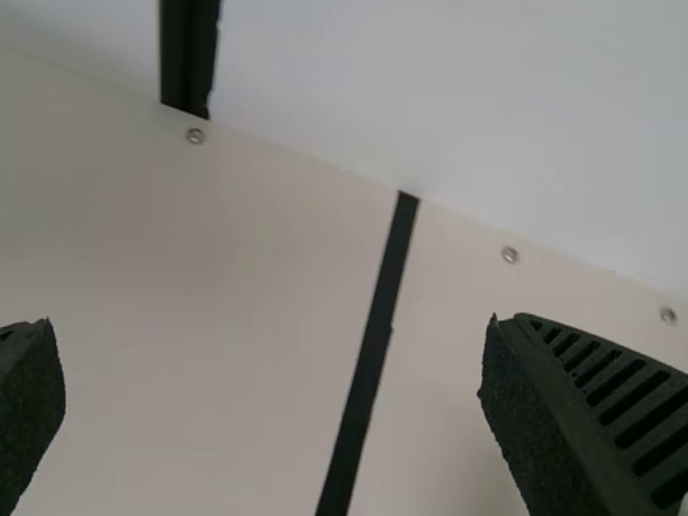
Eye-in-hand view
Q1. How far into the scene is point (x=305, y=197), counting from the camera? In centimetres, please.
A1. 46.0cm

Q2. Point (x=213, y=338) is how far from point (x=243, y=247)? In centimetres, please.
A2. 7.0cm

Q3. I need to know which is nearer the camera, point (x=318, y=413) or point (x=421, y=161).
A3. point (x=318, y=413)

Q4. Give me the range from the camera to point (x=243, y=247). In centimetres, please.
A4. 42.7cm

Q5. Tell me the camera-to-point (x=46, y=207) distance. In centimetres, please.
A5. 40.2cm

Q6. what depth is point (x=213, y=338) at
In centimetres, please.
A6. 39.0cm

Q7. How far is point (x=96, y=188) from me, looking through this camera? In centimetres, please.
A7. 41.8cm

